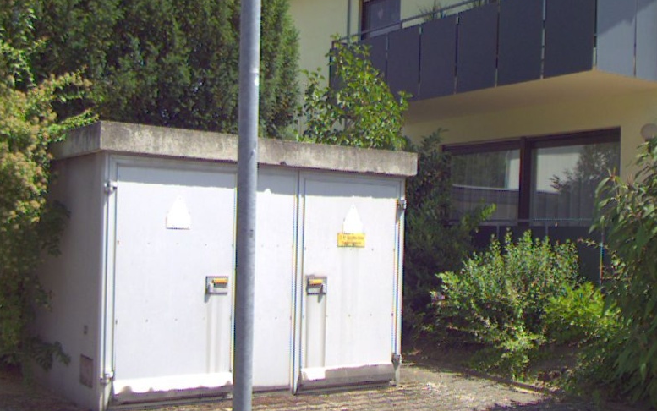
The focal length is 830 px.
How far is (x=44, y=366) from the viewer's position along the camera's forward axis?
22.8 feet

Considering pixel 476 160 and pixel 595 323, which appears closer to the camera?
pixel 595 323

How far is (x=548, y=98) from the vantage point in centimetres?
1211

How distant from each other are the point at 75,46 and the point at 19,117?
3.74ft

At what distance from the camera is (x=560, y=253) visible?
352 inches

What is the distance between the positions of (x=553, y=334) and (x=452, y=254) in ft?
6.22

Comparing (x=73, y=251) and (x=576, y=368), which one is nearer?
(x=73, y=251)

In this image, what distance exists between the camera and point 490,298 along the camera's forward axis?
347 inches

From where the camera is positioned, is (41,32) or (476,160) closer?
(41,32)

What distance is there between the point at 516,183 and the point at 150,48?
241 inches

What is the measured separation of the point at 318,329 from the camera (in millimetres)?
7168

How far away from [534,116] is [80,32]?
23.6 feet

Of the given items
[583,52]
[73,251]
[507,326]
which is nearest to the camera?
[73,251]

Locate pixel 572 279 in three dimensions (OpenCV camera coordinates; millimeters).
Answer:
(2514, 744, 8793)

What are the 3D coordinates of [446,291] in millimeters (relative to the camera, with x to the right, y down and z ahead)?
(1277, 909, 9159)

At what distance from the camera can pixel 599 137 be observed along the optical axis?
1192 cm

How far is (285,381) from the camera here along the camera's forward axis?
6.87 meters

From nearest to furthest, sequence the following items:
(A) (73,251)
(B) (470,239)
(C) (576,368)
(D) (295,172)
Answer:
(A) (73,251) < (D) (295,172) < (C) (576,368) < (B) (470,239)

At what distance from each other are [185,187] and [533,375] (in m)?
3.85

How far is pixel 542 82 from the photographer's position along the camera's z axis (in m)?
11.2

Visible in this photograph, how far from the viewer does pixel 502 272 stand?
8.60 m

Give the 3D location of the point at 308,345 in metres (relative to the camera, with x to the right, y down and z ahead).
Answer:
(-0.18, 1.15, 7.09)

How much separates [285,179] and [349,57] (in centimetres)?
317
